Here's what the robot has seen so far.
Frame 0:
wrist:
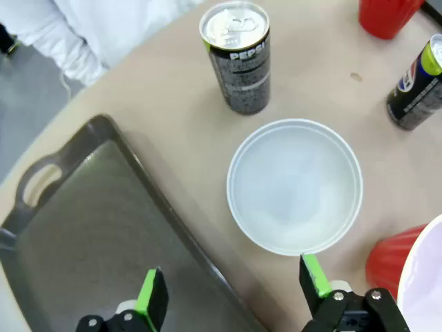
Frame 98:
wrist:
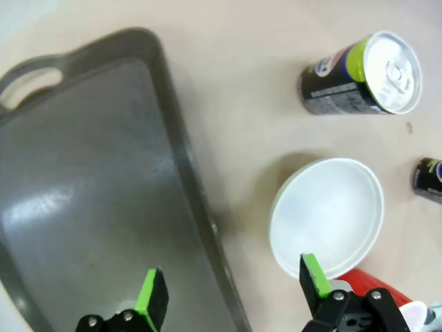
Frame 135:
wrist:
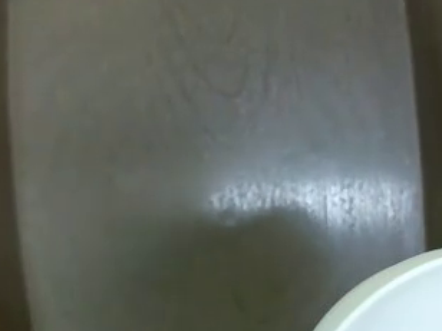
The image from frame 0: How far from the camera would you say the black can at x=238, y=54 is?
161 millimetres.

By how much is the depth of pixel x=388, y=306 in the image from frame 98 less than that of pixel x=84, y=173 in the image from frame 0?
205 millimetres.

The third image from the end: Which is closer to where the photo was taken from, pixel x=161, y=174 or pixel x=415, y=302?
Pixel x=415, y=302.

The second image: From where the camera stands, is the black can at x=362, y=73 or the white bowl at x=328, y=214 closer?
The black can.

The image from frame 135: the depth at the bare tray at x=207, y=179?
299 millimetres.

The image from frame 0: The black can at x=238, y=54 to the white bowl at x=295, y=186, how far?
137 millimetres.

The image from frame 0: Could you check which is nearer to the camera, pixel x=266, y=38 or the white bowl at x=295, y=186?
Pixel x=266, y=38.

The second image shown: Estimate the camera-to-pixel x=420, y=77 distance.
114 millimetres.

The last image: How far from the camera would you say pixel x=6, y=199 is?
290 millimetres.

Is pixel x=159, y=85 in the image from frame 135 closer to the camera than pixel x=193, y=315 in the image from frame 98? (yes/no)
No.

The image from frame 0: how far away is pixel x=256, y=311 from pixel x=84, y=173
252 millimetres.

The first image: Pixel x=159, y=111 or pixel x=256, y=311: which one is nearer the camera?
Pixel x=256, y=311.

